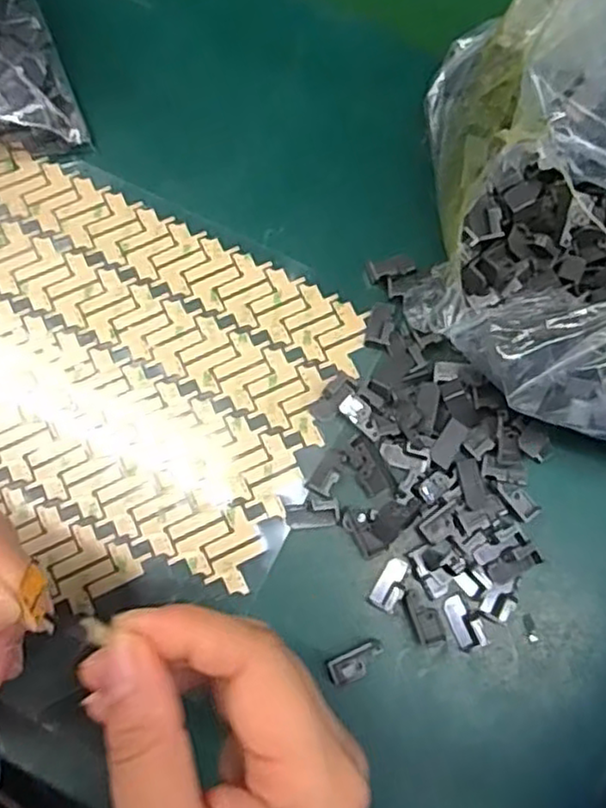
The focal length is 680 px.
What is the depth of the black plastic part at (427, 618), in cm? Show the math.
Edges: (413, 590), (434, 644)
Real size ≈ 2.3 cm
Size in pixels = √((434 - 413)² + (644 - 590)²) = 58 px
Distance from the camera = focal length · real size / size in pixels = 680 · 2.3 / 58 = 27.0 cm
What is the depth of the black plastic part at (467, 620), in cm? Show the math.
Edges: (453, 595), (474, 649)
Real size ≈ 2.3 cm
Size in pixels = √((474 - 453)² + (649 - 595)²) = 58 px
Distance from the camera = focal length · real size / size in pixels = 680 · 2.3 / 58 = 27.0 cm
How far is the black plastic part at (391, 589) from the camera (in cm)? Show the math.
Edges: (406, 559), (378, 608)
Real size ≈ 2.3 cm
Size in pixels = √((406 - 378)² + (608 - 559)²) = 56 px
Distance from the camera = focal length · real size / size in pixels = 680 · 2.3 / 56 = 27.9 cm
